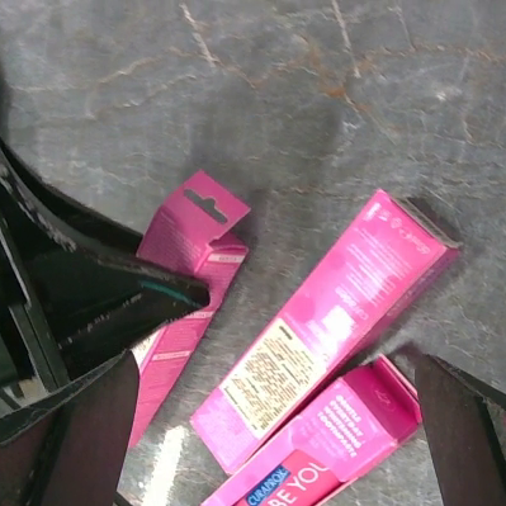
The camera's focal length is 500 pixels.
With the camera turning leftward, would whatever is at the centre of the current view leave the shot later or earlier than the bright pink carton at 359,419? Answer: Later.
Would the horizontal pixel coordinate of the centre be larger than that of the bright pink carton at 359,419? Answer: No.
